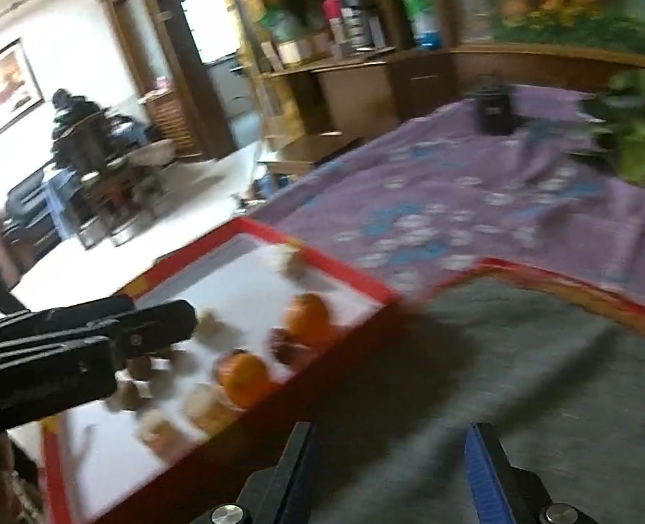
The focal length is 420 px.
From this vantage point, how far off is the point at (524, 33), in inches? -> Its depth is about 44.5 in.
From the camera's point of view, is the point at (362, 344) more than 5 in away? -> Yes.
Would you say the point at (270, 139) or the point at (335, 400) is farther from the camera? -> It would be the point at (270, 139).
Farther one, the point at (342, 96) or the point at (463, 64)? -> The point at (342, 96) is the farther one.
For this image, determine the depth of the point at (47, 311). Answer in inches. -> Somewhere near 7.4 in.
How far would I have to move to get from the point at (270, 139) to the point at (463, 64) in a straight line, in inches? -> ~50.5 in
